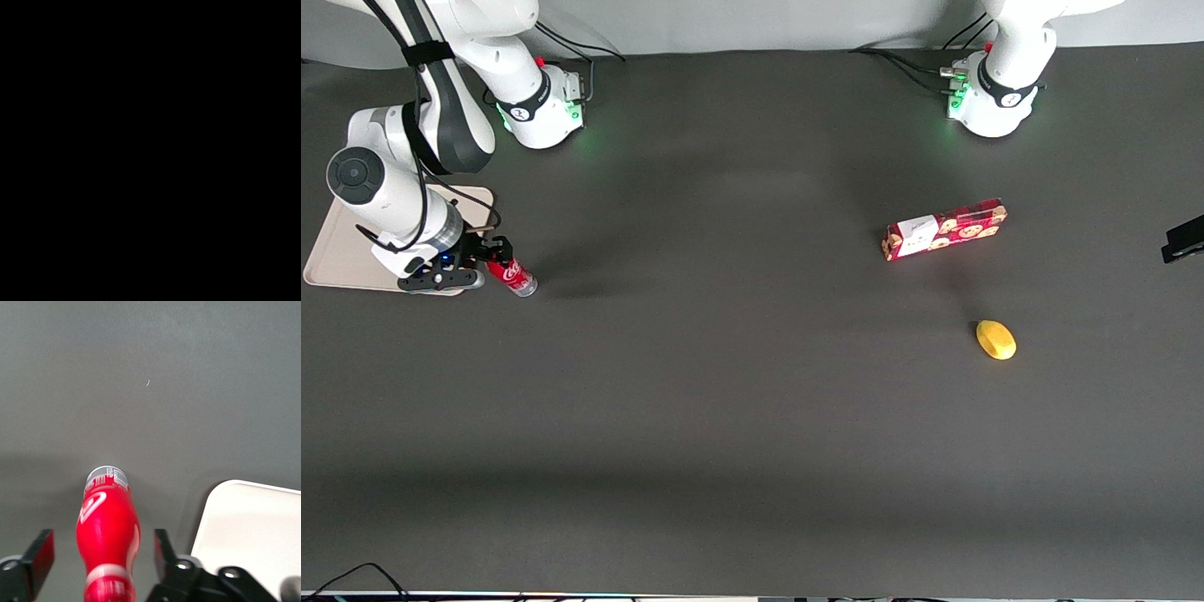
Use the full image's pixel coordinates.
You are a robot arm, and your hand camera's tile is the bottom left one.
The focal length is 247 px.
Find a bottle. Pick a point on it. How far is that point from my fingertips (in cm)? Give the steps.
Where the fingertips would meet: at (100, 539), depth ≈ 15.5 cm
Bottle: at (107, 525), depth ≈ 14.4 cm
Ahead = object depth - fingertip depth = 14.4 - 15.5 = -1.1 cm
Right of the fingertips ≈ 0.5 cm
Down from the fingertips ≈ -1.2 cm
Distance = √(ahead² + right² + down²) = √((-1.1)² + 0.5² + (-1.2)²) = 1.7 cm
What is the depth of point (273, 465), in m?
0.304
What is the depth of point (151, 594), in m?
0.079
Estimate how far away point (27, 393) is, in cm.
26.5
